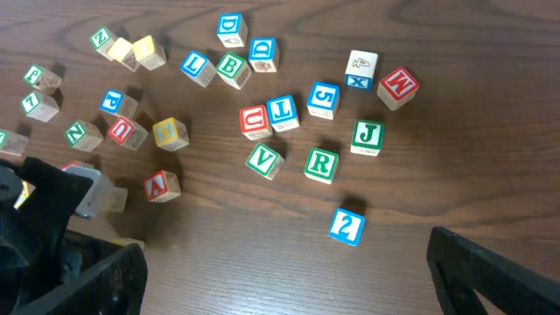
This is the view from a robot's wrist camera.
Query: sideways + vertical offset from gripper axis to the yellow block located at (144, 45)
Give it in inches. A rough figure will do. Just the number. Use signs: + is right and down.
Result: [-7, -2]
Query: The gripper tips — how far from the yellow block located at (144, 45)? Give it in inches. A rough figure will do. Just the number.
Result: 16
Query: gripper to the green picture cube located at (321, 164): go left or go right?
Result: right
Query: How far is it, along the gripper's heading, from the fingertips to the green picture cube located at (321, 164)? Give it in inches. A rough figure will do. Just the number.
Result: 8
